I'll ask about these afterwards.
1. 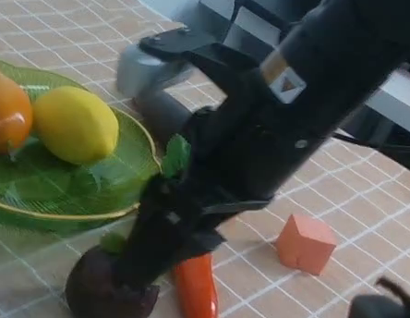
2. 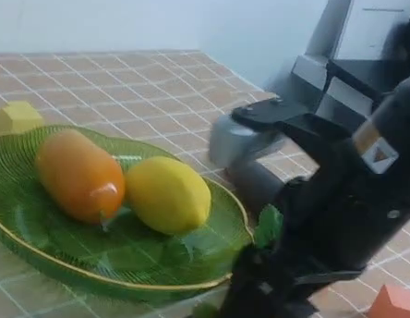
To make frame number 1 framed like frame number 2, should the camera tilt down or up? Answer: up
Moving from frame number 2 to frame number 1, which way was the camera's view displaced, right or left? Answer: right
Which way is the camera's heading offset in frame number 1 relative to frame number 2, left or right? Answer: right
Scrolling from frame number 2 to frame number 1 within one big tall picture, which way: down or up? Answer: down
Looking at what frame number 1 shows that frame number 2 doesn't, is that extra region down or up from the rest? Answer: down
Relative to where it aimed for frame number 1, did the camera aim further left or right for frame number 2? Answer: left
